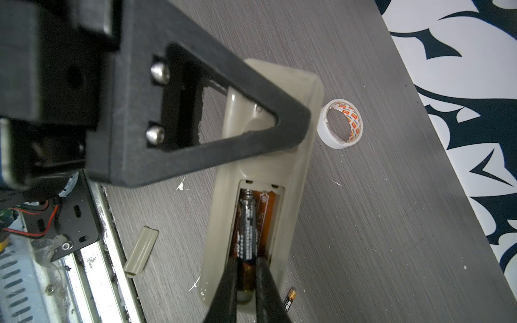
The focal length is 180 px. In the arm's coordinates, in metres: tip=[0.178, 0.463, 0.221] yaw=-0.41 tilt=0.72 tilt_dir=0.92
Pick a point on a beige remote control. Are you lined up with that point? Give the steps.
Beige remote control: at (279, 156)
Spot straight below the gripper: (218, 227)
Error right in the picture ≈ 0.014 m
Error up in the picture ≈ 0.051 m
Picture right, in the arm's axes = (cos(yaw), sin(yaw)) = (cos(-0.41), sin(-0.41)) = (0.917, -0.399)
Picture up, in the arm's axes = (-sin(yaw), cos(yaw)) = (0.399, 0.917)
Move = error right × picture right + error up × picture up = 0.014 × (0.917, -0.399) + 0.051 × (0.399, 0.917) = (0.033, 0.041) m
New position = tip + move = (0.178, 0.463) + (0.033, 0.041) = (0.211, 0.504) m
Distance to move = √(0.033² + 0.041²) = 0.053 m
Lined up (within 0.02 m)? 0.053 ≥ 0.02, so no
